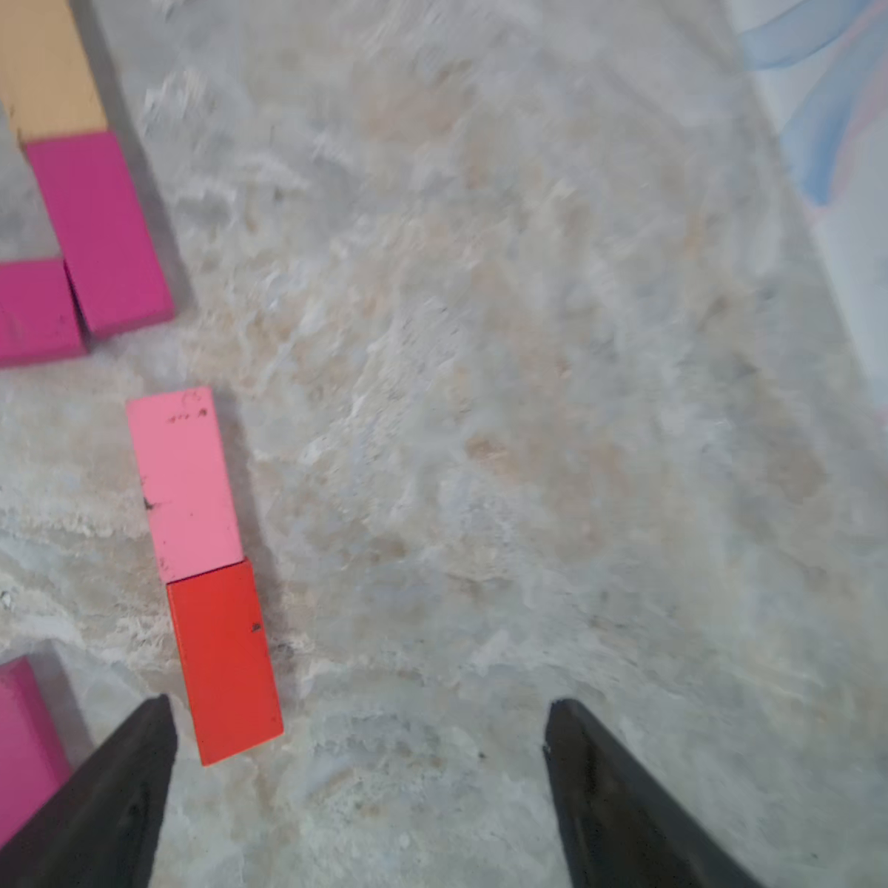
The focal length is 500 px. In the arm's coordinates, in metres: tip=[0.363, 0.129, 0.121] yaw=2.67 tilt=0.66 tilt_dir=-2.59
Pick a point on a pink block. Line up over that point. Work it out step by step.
Pink block: pixel (186, 479)
Going straight down, the gripper lands at: (267, 603)
Offset right in the picture ≈ -0.032 m
Offset up in the picture ≈ 0.045 m
Picture right, in the arm's axes = (cos(yaw), sin(yaw)) = (cos(2.67), sin(2.67)) = (-0.891, 0.454)
Picture up, in the arm's axes = (-sin(yaw), cos(yaw)) = (-0.454, -0.891)
Move = offset right · picture right + offset up · picture up = -0.032 · (-0.891, 0.454) + 0.045 · (-0.454, -0.891) = (0.008, -0.055) m
Goal = tip + move = (0.363, 0.129) + (0.008, -0.055) = (0.371, 0.074) m
Length of the move = √(0.008² + (-0.055)²) = 0.056 m
Lined up to begin with (within 0.02 m)? 0.056 ≥ 0.02, so no
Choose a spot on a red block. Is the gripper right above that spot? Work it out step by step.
Red block: pixel (227, 661)
Going straight down, the gripper lands at: (267, 603)
Offset right in the picture ≈ -0.016 m
Offset up in the picture ≈ -0.016 m
Picture right, in the arm's axes = (cos(yaw), sin(yaw)) = (cos(2.67), sin(2.67)) = (-0.891, 0.454)
Picture up, in the arm's axes = (-sin(yaw), cos(yaw)) = (-0.454, -0.891)
Move = offset right · picture right + offset up · picture up = -0.016 · (-0.891, 0.454) + (-0.016) · (-0.454, -0.891) = (0.022, 0.007) m
Goal = tip + move = (0.363, 0.129) + (0.022, 0.007) = (0.385, 0.136) m
Length of the move = √(0.022² + 0.007²) = 0.023 m
Lined up (within 0.02 m)? 0.023 ≥ 0.02, so no
